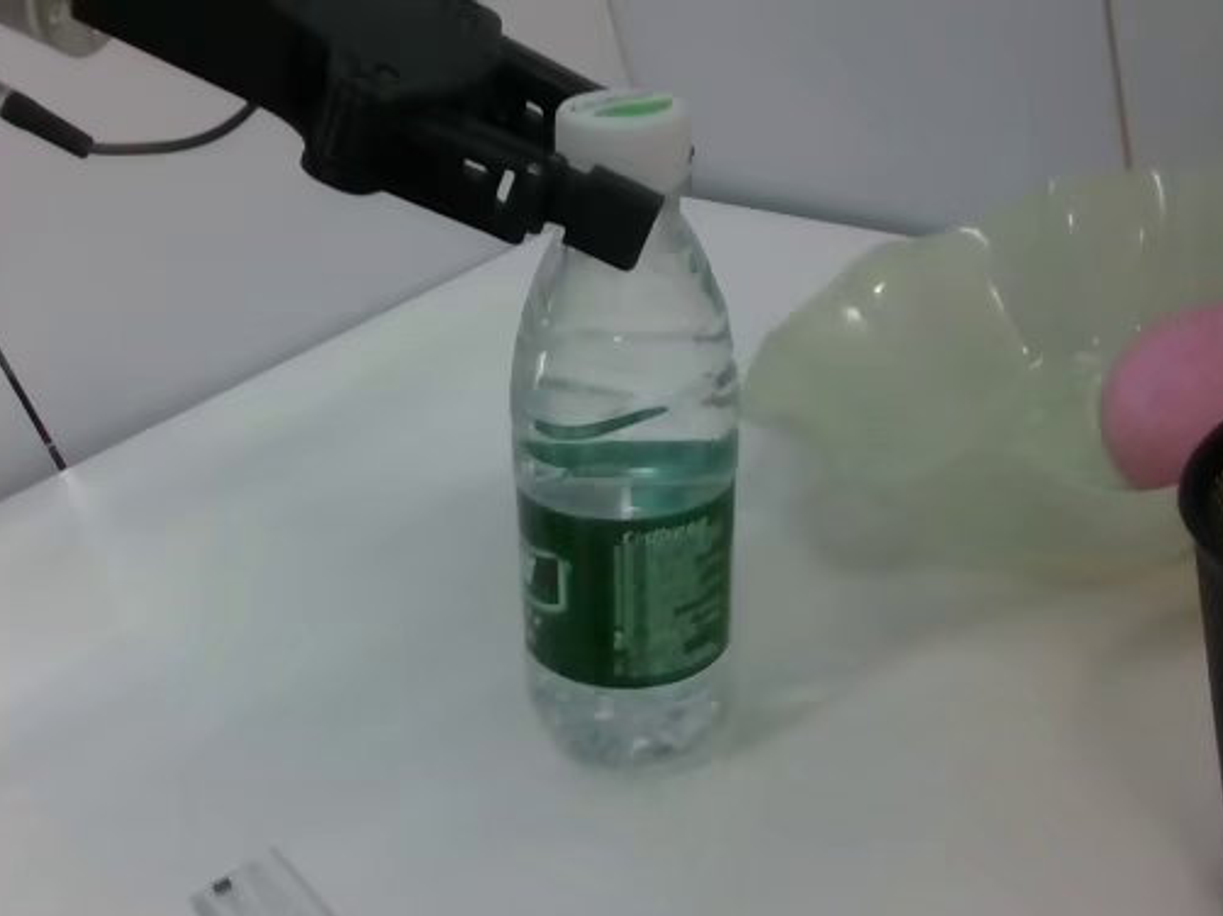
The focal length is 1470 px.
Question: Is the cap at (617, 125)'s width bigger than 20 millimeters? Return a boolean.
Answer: True

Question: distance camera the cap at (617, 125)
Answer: Approx. 336 millimeters

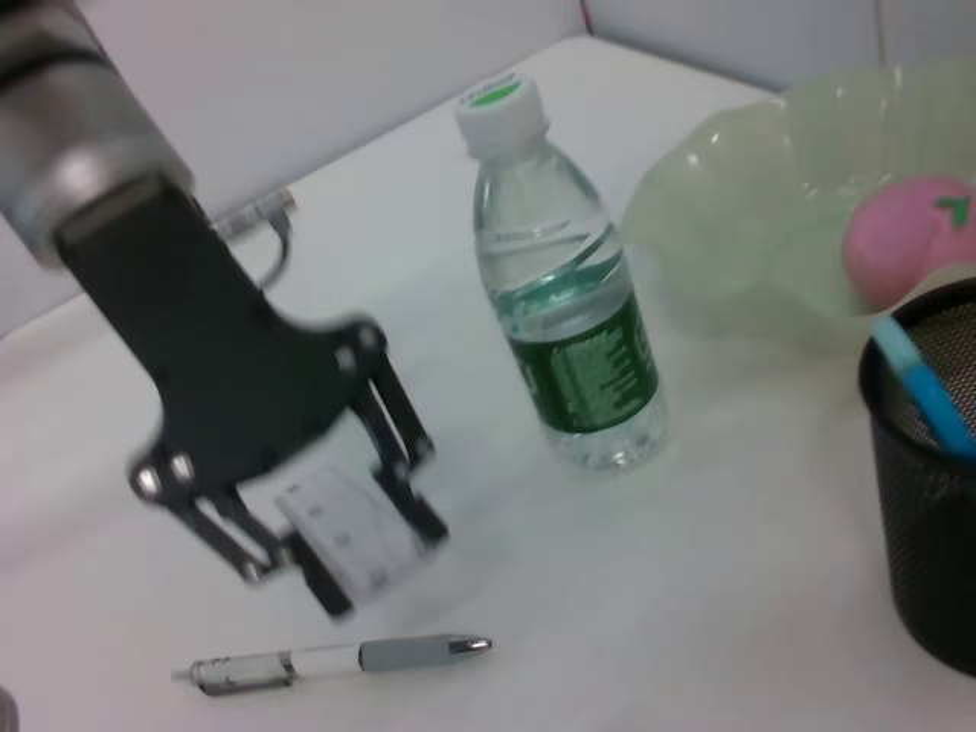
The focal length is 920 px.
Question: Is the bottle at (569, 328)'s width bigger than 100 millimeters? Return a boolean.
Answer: False

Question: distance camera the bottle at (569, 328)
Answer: Approx. 372 millimeters

